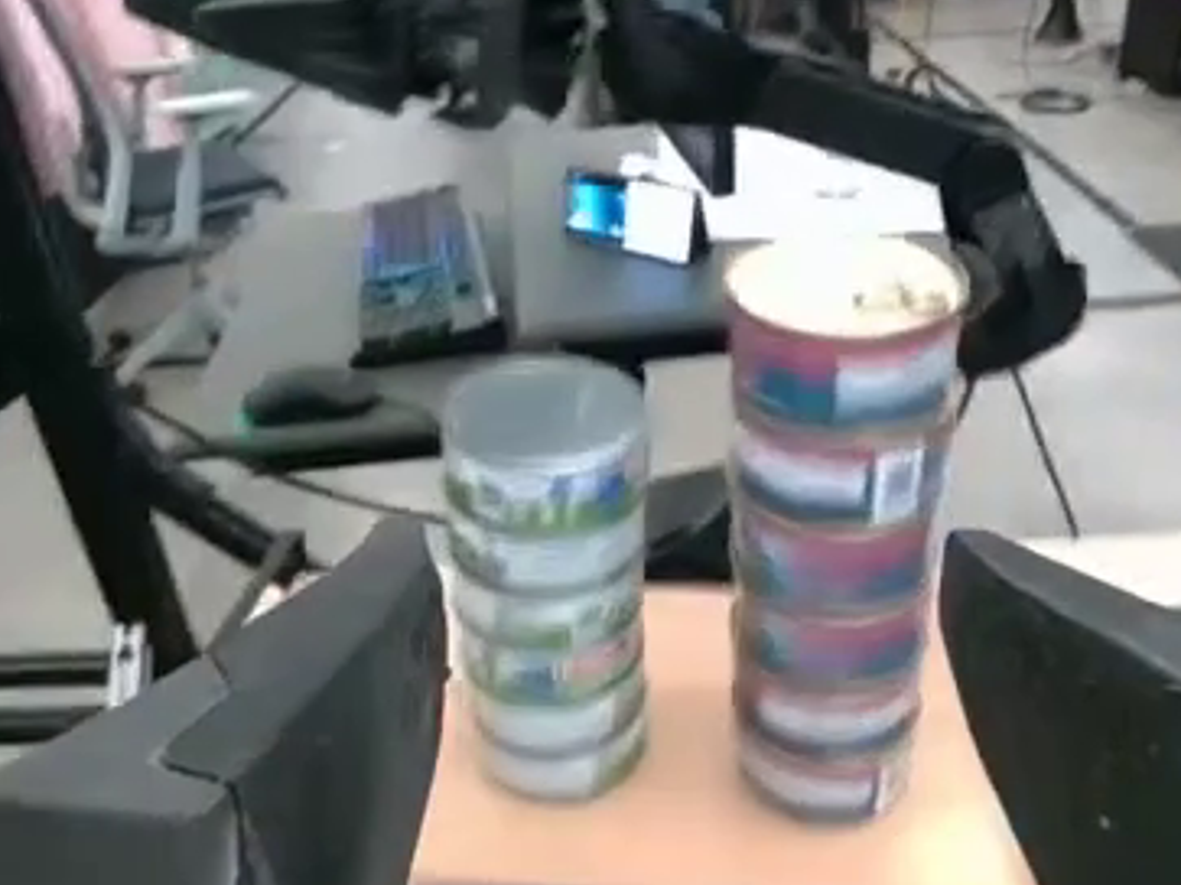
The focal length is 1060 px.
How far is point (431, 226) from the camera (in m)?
1.297
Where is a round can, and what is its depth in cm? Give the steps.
Location: (847, 304)
Edge pixels: (730, 333), (958, 333)
Size in pixels = 958 - 730 = 228 px
Actual size ~ 7.9 cm
Distance from the camera = focal length * actual size / size in pixels = 1060 * 7.9 / 228 = 36.7 cm
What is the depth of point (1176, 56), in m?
4.387
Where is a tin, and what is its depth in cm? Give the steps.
Location: (811, 645)
Edge pixels: (737, 644), (922, 637)
Size in pixels = sqrt((922 - 737)**2 + (644 - 637)**2) = 185 px
Actual size ~ 7.5 cm
Distance from the camera = focal length * actual size / size in pixels = 1060 * 7.5 / 185 = 43.0 cm
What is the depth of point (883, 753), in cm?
44.5
